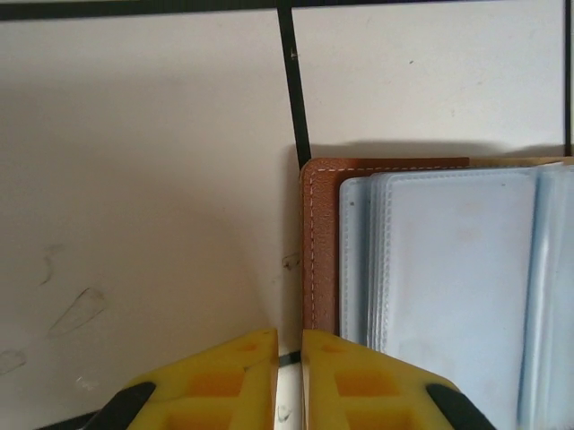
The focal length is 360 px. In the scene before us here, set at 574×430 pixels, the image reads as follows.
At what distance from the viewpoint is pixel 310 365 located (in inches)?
2.78

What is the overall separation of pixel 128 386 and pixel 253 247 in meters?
0.046

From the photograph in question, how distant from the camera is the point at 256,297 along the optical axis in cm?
10.1

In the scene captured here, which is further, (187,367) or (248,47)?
(248,47)

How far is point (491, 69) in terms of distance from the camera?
11.3 centimetres

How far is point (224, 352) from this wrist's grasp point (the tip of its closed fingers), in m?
0.024

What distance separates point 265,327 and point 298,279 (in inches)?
0.67

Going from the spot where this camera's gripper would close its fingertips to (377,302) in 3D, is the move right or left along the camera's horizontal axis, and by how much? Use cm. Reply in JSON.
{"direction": "right", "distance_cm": 2.4}

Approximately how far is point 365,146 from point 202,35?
0.053 meters

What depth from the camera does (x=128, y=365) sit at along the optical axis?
9.4 cm

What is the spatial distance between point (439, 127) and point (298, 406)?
9.8 cm

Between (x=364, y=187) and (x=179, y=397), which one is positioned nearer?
(x=179, y=397)

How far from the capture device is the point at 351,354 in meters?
0.074

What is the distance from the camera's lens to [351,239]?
0.312 feet

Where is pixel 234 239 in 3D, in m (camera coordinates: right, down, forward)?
(-0.014, 0.006, 0.097)

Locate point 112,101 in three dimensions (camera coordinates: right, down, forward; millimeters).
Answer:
(-42, -28, 85)

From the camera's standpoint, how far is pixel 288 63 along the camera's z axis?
95 mm

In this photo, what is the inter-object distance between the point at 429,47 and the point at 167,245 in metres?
0.095

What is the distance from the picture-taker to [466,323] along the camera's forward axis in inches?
4.22

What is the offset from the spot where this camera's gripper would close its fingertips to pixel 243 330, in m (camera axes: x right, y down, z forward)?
(-0.013, -0.002, 0.008)

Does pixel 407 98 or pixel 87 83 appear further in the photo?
pixel 407 98

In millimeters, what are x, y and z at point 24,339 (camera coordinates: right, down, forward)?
(-64, 30, 86)

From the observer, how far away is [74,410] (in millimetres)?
92

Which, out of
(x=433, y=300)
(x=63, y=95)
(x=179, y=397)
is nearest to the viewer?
(x=179, y=397)

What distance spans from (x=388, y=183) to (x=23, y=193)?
0.291 feet

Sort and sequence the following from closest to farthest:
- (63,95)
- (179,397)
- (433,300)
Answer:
(179,397) < (63,95) < (433,300)

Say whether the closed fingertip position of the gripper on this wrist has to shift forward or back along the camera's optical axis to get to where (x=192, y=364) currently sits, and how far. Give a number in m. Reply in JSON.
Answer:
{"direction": "back", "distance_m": 0.023}
